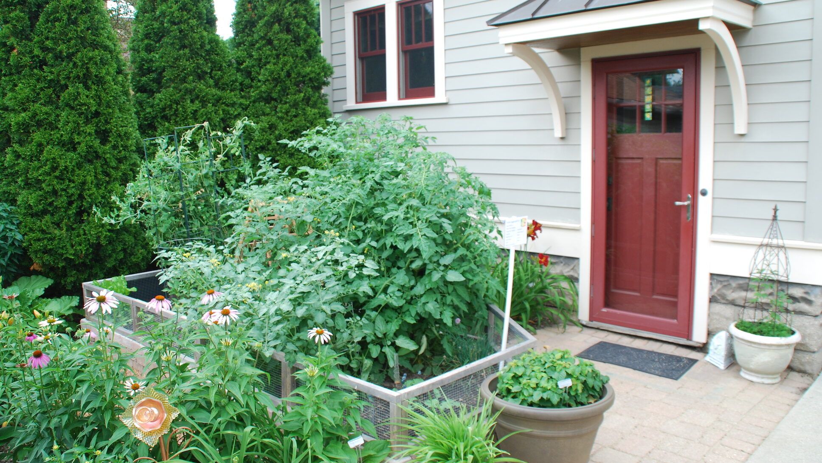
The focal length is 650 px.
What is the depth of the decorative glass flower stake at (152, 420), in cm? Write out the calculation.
Edges: (131, 433), (167, 397)
Real span ~ 17.8 cm
Span in pixels = sqrt((167 - 131)**2 + (433 - 397)**2) = 51 px
Distance from the camera = focal length * real span / span in pixels = 650 * 17.8 / 51 = 226.9 cm
